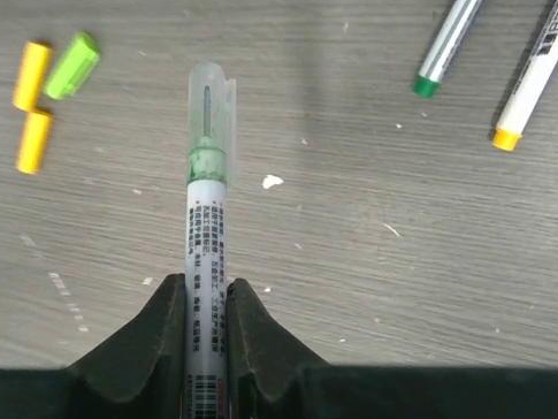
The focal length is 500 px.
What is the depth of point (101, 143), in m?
0.294
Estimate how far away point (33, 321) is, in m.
0.369
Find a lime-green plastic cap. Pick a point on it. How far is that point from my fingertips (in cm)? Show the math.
Where the fingertips would meet: pixel (204, 289), depth ≈ 14.9 cm
Lime-green plastic cap: pixel (79, 58), depth ≈ 27.0 cm
Forward = object depth − fingertip depth = 27.0 − 14.9 = 12.1 cm
Right of the fingertips ≈ -7.1 cm
Down from the fingertips ≈ -11.1 cm
Distance = √(forward² + right² + down²) = √(12.1² + (-7.1)² + (-11.1)²) = 17.9 cm
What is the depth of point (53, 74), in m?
0.290
